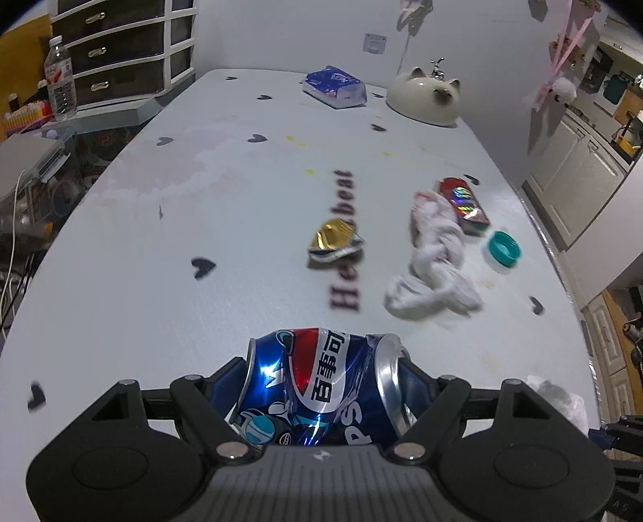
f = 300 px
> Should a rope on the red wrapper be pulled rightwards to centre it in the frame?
no
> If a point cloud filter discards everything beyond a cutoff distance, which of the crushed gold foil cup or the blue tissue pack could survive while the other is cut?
the crushed gold foil cup
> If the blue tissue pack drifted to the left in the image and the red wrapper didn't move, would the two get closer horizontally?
no
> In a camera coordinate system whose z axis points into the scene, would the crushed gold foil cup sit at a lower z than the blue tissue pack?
yes
